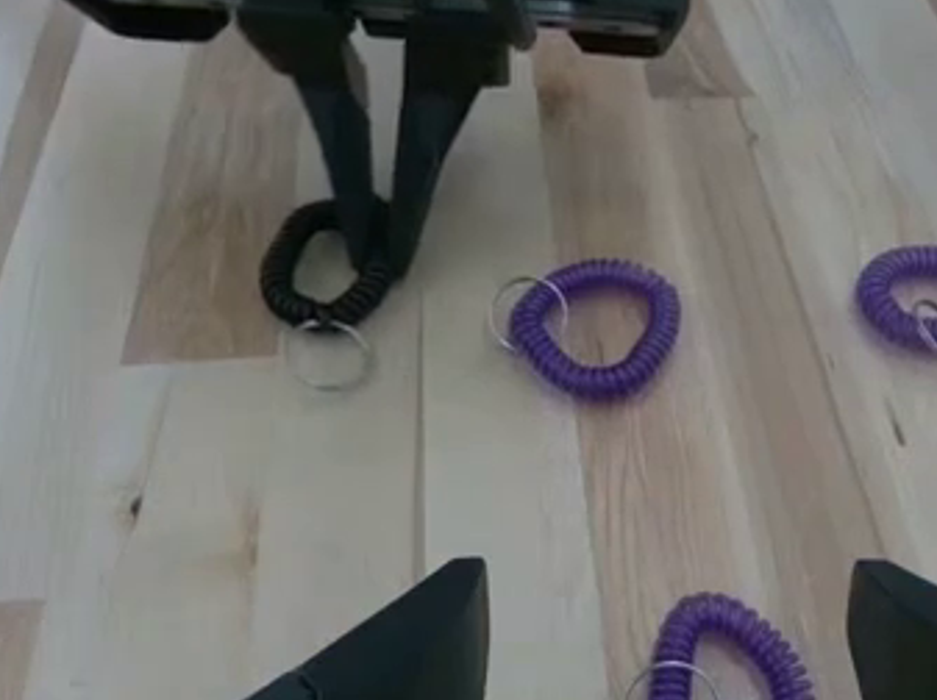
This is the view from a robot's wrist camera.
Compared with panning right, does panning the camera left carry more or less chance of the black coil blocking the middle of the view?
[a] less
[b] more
[b]
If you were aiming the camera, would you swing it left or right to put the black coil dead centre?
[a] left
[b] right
[a]
